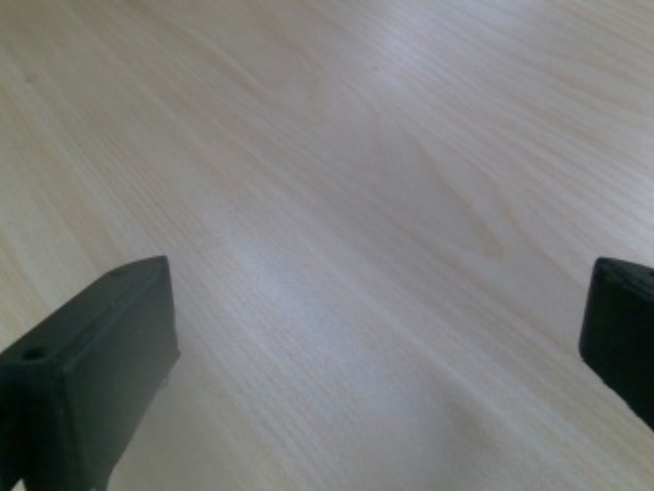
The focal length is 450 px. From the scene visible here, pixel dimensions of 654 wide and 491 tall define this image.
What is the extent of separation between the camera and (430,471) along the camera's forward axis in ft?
0.412

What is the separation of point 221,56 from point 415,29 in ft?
0.337

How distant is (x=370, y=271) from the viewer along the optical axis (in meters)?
0.159

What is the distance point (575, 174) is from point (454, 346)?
0.322ft

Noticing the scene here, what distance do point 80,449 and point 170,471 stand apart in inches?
2.83

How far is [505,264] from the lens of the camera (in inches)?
6.36

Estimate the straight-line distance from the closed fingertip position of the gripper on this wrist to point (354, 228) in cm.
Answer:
5.7

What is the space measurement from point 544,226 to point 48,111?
214mm

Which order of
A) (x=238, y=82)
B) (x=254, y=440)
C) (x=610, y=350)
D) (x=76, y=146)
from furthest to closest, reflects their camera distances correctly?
(x=238, y=82) → (x=76, y=146) → (x=254, y=440) → (x=610, y=350)

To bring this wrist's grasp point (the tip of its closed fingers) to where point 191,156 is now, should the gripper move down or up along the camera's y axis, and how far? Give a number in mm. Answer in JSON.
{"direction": "up", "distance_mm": 43}

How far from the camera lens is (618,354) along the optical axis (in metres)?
0.083

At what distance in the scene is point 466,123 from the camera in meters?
0.199

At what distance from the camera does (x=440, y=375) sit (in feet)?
0.460

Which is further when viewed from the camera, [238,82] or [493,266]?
[238,82]

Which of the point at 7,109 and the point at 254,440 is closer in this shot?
the point at 254,440

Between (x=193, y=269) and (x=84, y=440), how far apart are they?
9.8cm

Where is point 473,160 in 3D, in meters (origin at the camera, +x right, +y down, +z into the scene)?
(0.062, -0.036, 0.188)

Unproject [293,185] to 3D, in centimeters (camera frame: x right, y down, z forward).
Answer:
(-1.3, -2.4, 17.8)

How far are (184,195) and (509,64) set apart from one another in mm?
171

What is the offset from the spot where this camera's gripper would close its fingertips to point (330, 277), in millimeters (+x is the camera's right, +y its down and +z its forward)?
(-10, 5, 45)

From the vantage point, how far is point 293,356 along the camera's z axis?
0.466ft

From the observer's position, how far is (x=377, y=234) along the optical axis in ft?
0.547

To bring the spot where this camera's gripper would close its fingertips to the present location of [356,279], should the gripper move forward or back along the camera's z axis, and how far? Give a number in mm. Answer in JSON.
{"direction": "forward", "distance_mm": 45}

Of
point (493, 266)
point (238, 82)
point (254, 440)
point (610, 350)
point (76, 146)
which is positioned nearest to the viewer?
point (610, 350)

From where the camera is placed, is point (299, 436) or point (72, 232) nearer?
point (299, 436)

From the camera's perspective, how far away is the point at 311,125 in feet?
0.641

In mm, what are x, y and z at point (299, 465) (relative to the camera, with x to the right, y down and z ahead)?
(-8, 62, 126)
